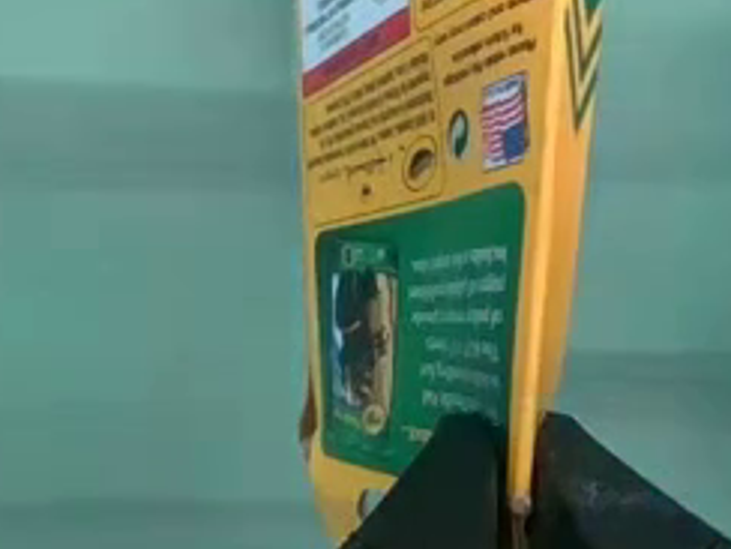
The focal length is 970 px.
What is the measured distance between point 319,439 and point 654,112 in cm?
8.7

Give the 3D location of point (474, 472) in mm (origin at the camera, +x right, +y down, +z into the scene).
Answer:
(10, 18, 89)

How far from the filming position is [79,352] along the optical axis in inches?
6.61

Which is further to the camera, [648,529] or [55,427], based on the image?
[55,427]

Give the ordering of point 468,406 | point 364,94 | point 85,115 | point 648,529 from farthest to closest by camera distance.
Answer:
point 85,115 > point 364,94 > point 468,406 > point 648,529

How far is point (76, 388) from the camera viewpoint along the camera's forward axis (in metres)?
0.17

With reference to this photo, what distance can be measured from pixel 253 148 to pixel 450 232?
0.223ft

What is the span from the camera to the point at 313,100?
5.54 inches

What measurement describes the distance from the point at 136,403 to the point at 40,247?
0.03 m

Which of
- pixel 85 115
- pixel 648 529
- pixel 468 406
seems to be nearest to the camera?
pixel 648 529

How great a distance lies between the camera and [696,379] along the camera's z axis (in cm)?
17.7

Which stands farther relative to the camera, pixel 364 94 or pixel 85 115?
pixel 85 115

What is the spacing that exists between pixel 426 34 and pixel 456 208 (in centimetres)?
2.1

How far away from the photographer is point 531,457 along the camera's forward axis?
0.10 meters

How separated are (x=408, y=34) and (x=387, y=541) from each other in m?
0.07

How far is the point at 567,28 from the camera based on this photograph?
0.315 ft

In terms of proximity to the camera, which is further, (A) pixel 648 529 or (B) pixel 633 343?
(B) pixel 633 343

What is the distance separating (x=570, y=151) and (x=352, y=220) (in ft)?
0.13

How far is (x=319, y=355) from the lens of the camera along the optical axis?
14.0 cm

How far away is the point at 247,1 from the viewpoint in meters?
0.17

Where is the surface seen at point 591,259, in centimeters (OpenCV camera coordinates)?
(4.1, -0.3, 17.5)

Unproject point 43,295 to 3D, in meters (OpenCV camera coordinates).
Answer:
(-0.054, 0.004, 0.167)

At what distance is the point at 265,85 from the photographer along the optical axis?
0.17 metres
